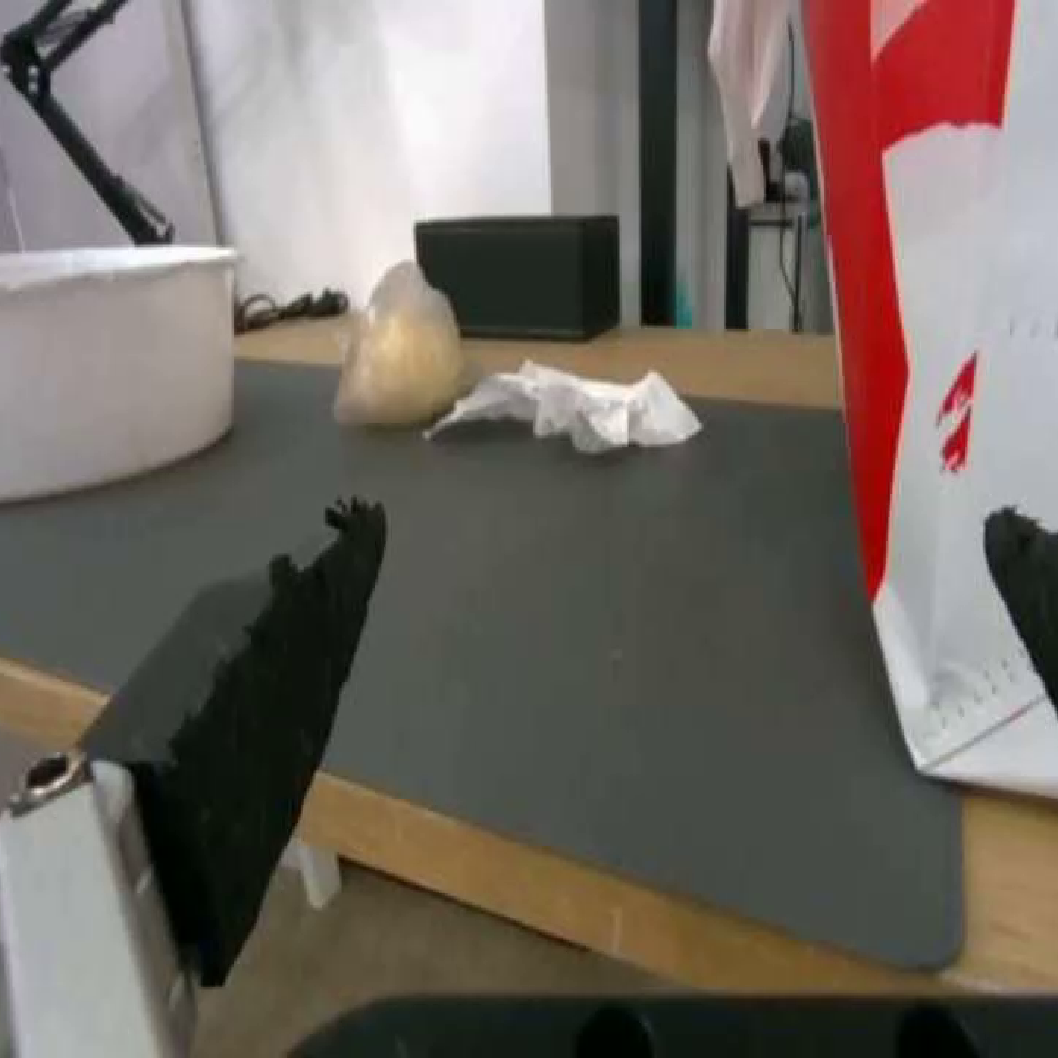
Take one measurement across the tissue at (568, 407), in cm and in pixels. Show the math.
Real size: about 15.3 cm
Endpoints: (464, 397), (699, 420)
Size in the image = sqrt((699 - 464)^2 + (420 - 397)^2) = 236 px
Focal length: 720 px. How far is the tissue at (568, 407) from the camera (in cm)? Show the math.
Distance from the camera = focal length * real size / size in the image = 720 * 15.3 / 236 = 46.7 cm
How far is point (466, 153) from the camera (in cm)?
89.3
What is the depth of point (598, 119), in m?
0.947
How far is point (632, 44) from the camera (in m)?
1.008
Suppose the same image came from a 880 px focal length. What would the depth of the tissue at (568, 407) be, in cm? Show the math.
Distance from the camera = focal length * real size / size in the image = 880 * 15.3 / 236 = 57.1 cm
